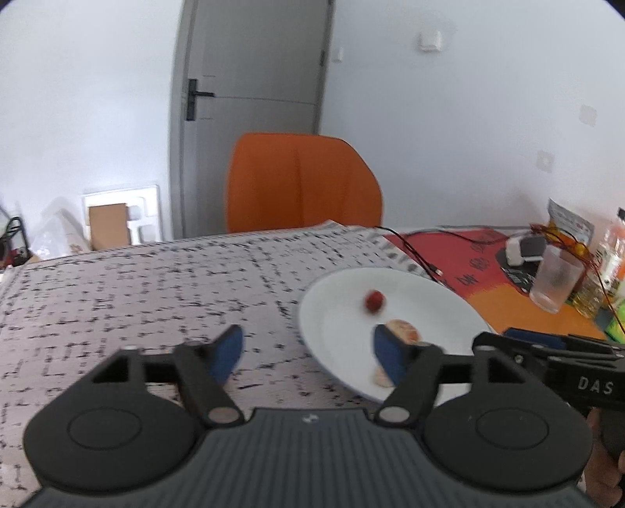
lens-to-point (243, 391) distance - 8.8 inches
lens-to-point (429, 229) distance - 26.0 inches
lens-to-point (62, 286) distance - 11.6 inches
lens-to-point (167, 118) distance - 50.8 inches
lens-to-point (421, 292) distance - 13.5 inches
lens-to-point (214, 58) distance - 48.2 inches
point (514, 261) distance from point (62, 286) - 32.5 inches
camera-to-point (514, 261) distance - 20.7 inches
